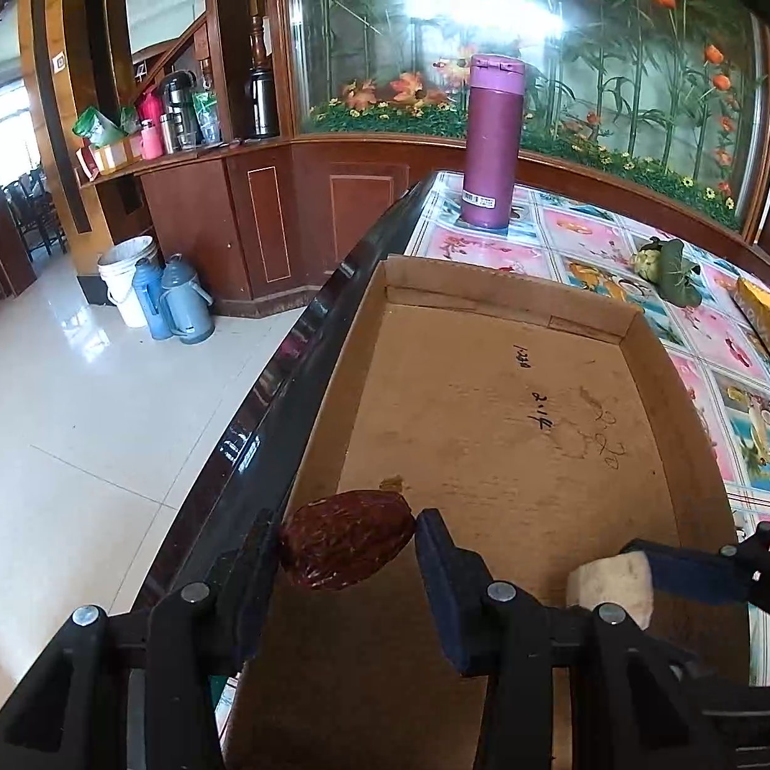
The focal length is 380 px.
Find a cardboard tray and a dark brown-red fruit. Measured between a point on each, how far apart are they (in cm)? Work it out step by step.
Cardboard tray: at (528, 407), depth ≈ 20.4 cm
Dark brown-red fruit: at (338, 539), depth ≈ 10.3 cm
Difference in the image plane ≈ 11.4 cm
Depth difference = 20.4 - 10.3 = 10.1 cm
Straight-line distance = √(difference in the image plane² + depth difference²) = √(11.4² + 10.1²) = 15.2 cm
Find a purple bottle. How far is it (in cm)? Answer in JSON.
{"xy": [480, 164], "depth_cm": 34.3}
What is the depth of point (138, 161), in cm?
118.3
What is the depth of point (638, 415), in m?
0.198
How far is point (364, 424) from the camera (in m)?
0.201
